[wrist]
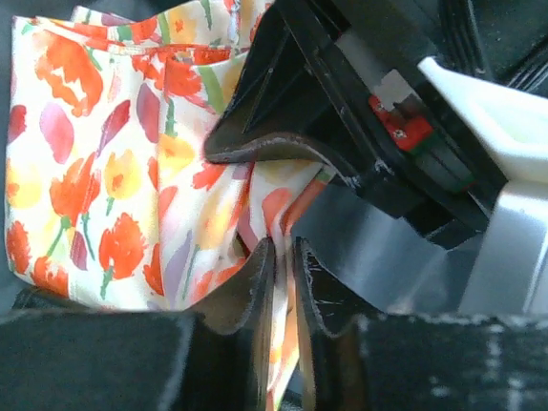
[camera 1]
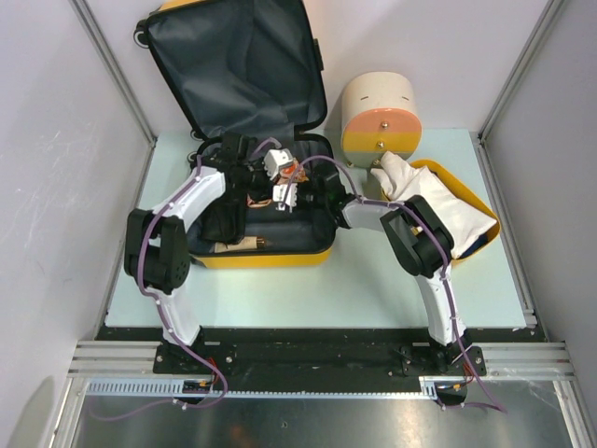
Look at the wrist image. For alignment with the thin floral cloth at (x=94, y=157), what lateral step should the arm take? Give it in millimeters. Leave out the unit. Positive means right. -116
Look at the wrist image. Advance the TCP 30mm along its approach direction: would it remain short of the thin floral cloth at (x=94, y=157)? Yes.
